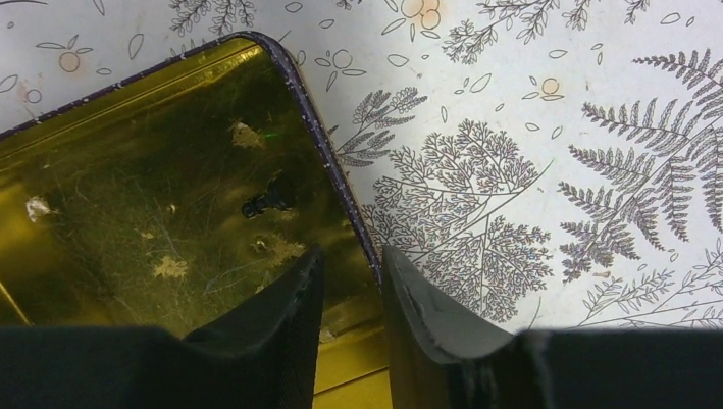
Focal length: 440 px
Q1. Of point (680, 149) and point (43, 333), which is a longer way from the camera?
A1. point (680, 149)

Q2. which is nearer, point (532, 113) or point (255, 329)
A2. point (255, 329)

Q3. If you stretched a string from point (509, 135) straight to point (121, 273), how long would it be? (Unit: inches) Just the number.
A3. 7.6

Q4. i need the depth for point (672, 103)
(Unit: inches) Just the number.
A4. 8.0

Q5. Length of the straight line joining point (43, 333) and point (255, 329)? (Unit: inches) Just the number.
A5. 1.8

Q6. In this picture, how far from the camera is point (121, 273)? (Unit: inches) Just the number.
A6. 8.1

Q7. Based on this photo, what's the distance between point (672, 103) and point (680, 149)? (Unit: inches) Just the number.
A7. 0.9

